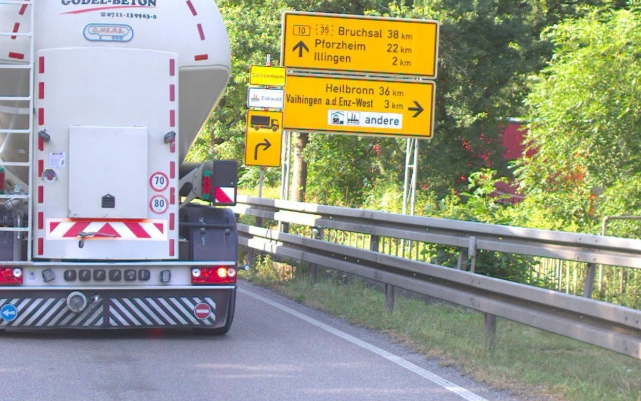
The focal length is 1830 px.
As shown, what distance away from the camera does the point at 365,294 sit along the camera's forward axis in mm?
21952

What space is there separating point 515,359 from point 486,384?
1453mm

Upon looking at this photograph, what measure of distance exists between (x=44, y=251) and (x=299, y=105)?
42.5ft

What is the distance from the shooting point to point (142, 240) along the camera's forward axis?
16.7 m

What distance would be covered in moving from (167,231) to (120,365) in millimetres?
2207

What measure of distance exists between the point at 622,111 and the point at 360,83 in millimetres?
5194

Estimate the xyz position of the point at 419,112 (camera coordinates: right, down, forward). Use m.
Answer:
(1.73, -1.51, 31.84)

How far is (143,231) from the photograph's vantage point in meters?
16.6

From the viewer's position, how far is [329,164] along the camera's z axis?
45605mm

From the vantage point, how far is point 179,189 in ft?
55.2

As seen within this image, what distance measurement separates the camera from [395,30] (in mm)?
31764

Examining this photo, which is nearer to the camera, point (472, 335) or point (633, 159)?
point (472, 335)

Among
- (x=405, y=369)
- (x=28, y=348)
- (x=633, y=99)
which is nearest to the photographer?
(x=405, y=369)

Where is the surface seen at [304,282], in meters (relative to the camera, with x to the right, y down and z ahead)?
(-0.22, 1.08, 24.24)

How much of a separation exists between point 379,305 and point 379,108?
1155 cm

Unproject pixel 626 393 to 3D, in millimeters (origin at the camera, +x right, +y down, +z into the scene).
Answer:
(2238, 1401, 13458)

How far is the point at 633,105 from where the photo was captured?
2875 cm

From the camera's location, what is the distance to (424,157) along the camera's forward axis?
37255 mm

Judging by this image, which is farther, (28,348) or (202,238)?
(202,238)

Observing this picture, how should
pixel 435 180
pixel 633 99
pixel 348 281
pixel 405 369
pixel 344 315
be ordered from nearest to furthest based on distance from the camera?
pixel 405 369 → pixel 344 315 → pixel 348 281 → pixel 633 99 → pixel 435 180

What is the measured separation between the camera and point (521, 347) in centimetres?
1722

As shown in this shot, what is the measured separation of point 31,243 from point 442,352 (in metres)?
3.89

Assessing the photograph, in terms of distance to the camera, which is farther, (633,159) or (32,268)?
(633,159)
